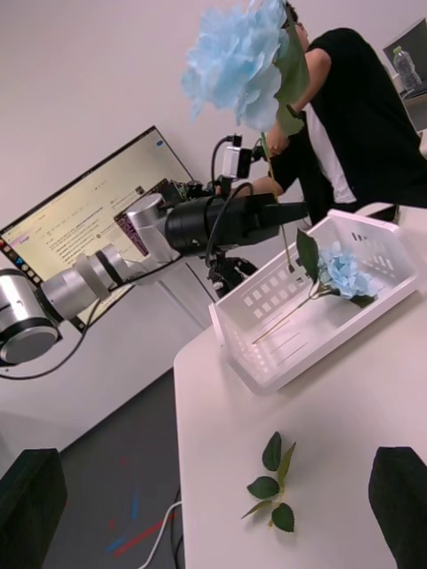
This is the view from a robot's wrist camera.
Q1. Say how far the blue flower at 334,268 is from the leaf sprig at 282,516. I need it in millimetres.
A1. 399 mm

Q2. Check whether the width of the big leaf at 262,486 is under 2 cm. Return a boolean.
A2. false

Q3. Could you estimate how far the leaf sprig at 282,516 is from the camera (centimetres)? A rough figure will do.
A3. 44 cm

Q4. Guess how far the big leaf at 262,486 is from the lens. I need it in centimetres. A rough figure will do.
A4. 49 cm

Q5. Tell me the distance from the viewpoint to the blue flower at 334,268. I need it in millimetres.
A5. 627 mm

